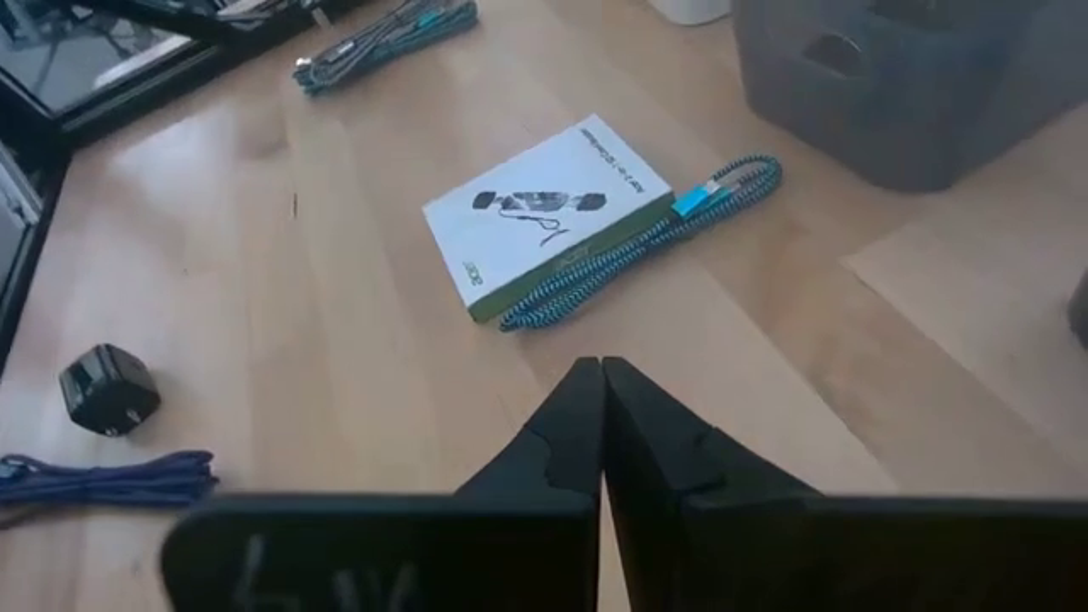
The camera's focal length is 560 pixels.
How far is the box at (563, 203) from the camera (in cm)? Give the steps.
Physical size ≈ 11.6 cm
Edges: (448, 267), (643, 160)
Size in the image = √((643 - 448)² + (267 - 160)²) = 222 px
Depth = focal length × physical size / size in the image = 560 × 11.6 / 222 = 29.3 cm
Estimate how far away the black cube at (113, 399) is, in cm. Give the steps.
Physical size ≈ 4.7 cm
Edges: (82, 357), (134, 427)
Size in the image = √((134 - 82)² + (427 - 357)²) = 87 px
Depth = focal length × physical size / size in the image = 560 × 4.7 / 87 = 30.3 cm
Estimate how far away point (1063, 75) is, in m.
0.227
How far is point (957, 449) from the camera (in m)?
0.187
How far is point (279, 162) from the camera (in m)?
0.431
